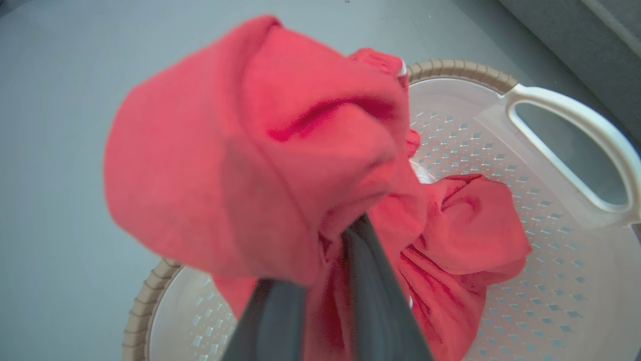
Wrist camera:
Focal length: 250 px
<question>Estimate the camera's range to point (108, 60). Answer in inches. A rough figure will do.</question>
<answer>14 inches</answer>
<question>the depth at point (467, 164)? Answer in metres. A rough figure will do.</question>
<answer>0.23 metres</answer>
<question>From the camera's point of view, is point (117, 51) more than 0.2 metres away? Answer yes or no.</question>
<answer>yes</answer>
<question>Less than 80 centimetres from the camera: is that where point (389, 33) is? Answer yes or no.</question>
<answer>yes</answer>
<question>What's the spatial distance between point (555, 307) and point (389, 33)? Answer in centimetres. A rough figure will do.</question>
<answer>38 centimetres</answer>
